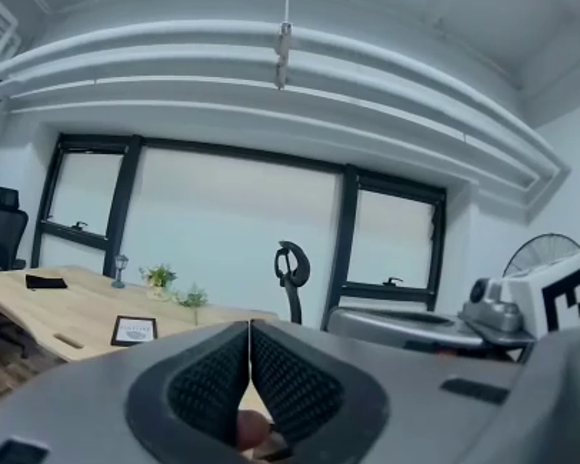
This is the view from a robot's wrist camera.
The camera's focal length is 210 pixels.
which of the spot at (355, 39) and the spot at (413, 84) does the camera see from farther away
the spot at (413, 84)
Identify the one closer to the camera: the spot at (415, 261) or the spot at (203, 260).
the spot at (203, 260)
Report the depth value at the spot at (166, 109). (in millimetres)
1109 millimeters
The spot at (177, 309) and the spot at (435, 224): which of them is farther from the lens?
the spot at (435, 224)
